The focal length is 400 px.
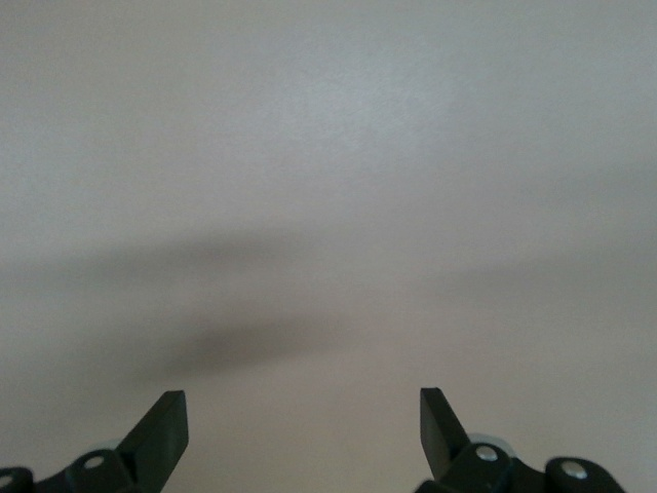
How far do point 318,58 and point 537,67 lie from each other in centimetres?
19.2

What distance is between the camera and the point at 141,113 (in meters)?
0.319

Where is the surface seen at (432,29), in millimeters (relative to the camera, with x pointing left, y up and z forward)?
(-86, 184, 331)

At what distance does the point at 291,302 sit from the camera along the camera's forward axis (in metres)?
0.361

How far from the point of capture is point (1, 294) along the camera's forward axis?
0.333 meters

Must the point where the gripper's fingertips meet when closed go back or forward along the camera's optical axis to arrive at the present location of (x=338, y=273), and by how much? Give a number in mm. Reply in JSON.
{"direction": "forward", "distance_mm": 197}

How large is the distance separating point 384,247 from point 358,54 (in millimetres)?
165

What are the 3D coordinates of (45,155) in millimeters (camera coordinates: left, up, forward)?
(230, 75, 317)

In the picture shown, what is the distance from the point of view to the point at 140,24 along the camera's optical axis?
308mm

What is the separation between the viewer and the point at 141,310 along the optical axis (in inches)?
13.68

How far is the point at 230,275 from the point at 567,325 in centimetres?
33.3

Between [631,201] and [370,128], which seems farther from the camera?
[631,201]

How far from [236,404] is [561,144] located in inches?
15.16

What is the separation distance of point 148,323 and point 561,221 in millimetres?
392

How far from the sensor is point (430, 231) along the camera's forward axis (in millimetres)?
363

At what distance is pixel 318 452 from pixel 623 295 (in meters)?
0.343

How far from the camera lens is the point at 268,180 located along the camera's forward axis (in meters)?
0.339

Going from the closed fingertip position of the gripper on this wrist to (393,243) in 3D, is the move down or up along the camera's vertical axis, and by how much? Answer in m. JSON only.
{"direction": "up", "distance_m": 0.064}

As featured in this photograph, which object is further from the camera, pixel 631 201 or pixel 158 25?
pixel 631 201

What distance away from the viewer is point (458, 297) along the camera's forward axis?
37.7 cm

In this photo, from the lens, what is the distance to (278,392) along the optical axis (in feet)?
1.231

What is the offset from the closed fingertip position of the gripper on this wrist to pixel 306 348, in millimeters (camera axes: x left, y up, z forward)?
(12, -34, 206)

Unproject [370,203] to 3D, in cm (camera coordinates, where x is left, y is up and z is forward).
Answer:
(-3.5, 3.9, 35.2)

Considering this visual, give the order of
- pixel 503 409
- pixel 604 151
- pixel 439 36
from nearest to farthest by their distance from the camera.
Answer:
pixel 439 36 < pixel 604 151 < pixel 503 409

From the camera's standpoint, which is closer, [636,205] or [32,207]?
[32,207]

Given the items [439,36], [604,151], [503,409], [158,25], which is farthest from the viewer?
[503,409]

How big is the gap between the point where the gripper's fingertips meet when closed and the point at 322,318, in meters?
0.203
